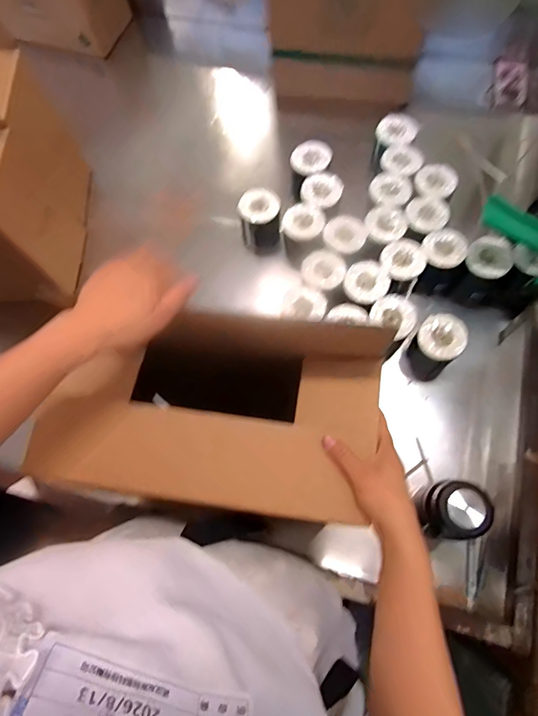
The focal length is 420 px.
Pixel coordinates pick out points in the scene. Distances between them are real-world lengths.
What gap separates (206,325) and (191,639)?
0.335 m

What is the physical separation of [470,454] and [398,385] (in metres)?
0.240

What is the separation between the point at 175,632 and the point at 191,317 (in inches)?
13.32

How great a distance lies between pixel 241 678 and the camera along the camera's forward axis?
26.5 centimetres

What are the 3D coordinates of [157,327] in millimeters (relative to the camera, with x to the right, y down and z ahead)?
(-113, -31, 430)

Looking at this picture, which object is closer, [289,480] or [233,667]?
[233,667]

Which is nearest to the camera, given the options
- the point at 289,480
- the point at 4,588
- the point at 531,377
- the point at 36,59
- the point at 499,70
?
the point at 4,588

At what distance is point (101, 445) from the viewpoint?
47.4 cm

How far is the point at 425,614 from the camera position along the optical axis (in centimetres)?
37.9

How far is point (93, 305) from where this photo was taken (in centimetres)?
41.4

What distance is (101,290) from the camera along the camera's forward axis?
423 millimetres

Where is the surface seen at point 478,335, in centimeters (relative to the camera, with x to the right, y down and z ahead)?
(49.2, -5.3, 99.7)

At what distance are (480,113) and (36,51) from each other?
4.330 ft

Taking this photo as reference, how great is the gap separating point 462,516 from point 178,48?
5.483 ft

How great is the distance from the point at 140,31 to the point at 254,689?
5.703 feet

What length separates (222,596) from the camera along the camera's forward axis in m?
0.322

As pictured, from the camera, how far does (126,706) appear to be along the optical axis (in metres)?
0.224

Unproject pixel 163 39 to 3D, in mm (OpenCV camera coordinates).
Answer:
(-350, -1060, 1407)

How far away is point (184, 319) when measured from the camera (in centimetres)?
52.3

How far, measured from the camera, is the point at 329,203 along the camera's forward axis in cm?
98.6

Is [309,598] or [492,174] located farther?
[492,174]

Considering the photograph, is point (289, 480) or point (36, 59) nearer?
point (289, 480)

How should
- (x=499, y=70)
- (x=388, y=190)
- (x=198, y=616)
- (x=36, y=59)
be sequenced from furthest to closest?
(x=36, y=59) → (x=499, y=70) → (x=388, y=190) → (x=198, y=616)
